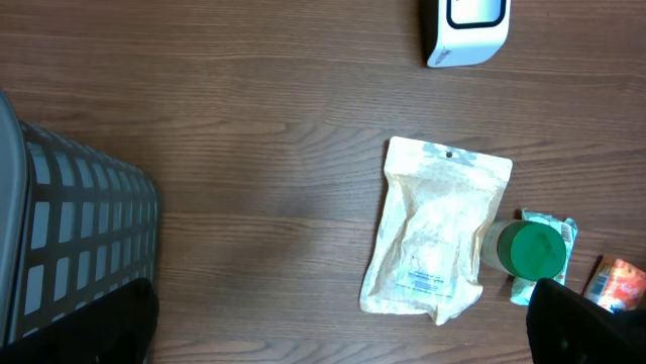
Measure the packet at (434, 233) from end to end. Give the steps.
True size ≈ 21.7 cm
Endpoints: (420, 313), (451, 147)
Size in the image = √((451 - 420)² + (313 - 147)²) = 169 px
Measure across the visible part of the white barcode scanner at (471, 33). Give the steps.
True size ≈ 9.9 cm
Endpoints: (423, 33), (507, 33)
Size in the image = 507 - 423 = 84 px
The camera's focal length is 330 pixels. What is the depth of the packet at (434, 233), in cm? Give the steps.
Distance from the camera = focal length · true size / size in the image = 330 · 21.7 / 169 = 42.4 cm
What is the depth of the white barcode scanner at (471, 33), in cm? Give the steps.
Distance from the camera = focal length · true size / size in the image = 330 · 9.9 / 84 = 38.9 cm
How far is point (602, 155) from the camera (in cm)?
46.0
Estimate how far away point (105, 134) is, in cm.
41.6
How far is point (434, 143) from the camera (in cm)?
44.4
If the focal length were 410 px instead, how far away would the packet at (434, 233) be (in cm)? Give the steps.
Distance from the camera = focal length · true size / size in the image = 410 · 21.7 / 169 = 52.6 cm
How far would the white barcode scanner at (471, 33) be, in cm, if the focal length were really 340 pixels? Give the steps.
Distance from the camera = focal length · true size / size in the image = 340 · 9.9 / 84 = 40.1 cm
